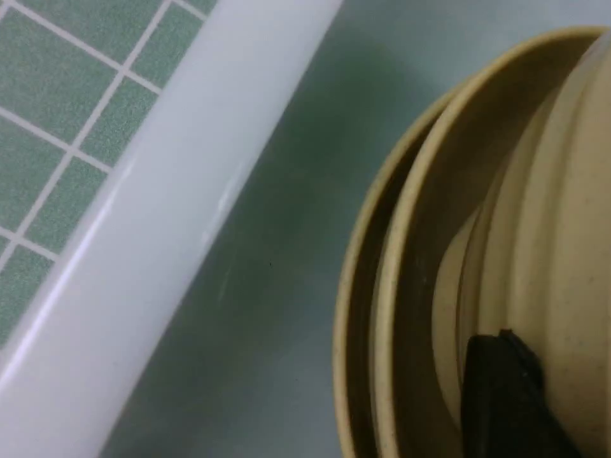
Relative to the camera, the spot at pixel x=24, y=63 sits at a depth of 233 mm.
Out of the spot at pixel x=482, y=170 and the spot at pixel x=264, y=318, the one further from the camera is the spot at pixel x=264, y=318.
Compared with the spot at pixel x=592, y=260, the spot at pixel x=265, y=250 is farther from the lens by 166 mm.
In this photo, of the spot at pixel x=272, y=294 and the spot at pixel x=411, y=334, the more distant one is the spot at pixel x=272, y=294.
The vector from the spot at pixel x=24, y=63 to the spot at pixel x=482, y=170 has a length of 182 mm.
